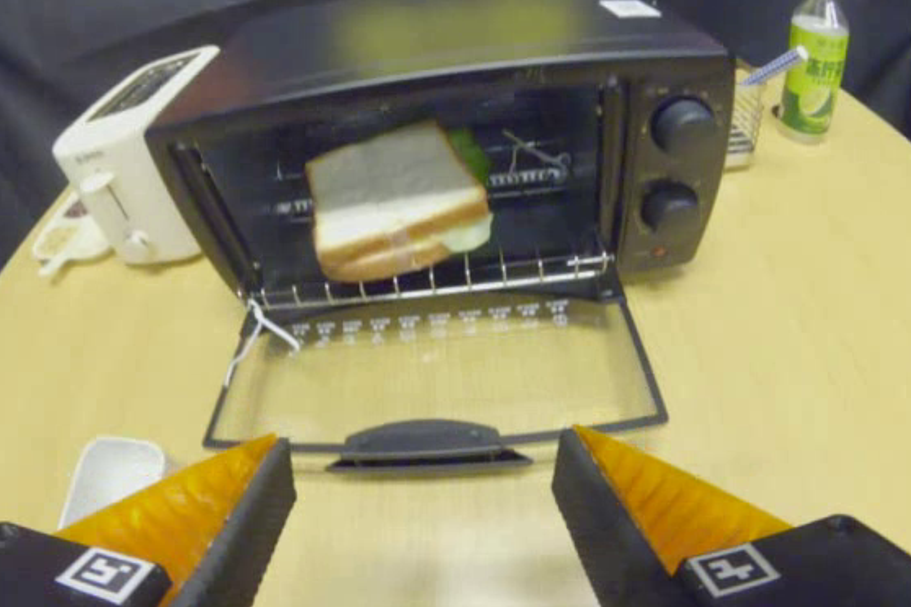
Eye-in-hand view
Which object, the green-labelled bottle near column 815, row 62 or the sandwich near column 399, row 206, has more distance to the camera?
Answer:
green-labelled bottle
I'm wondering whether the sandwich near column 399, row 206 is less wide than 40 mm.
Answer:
No
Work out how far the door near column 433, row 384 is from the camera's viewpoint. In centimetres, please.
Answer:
31
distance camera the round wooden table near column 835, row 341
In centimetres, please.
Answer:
27
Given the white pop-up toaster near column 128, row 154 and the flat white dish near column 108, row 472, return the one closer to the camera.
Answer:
flat white dish
